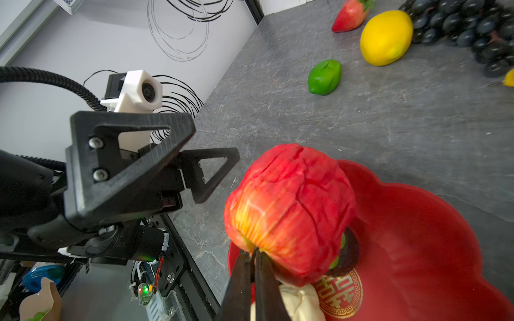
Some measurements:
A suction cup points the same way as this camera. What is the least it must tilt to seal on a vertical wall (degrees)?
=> 46 degrees
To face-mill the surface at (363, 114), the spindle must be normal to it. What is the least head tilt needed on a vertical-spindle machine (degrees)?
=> 0 degrees
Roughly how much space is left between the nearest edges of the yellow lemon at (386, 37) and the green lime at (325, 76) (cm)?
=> 3.3cm
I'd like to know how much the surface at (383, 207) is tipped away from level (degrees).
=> 52 degrees
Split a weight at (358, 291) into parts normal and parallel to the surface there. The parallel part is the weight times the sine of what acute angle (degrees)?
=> 3 degrees
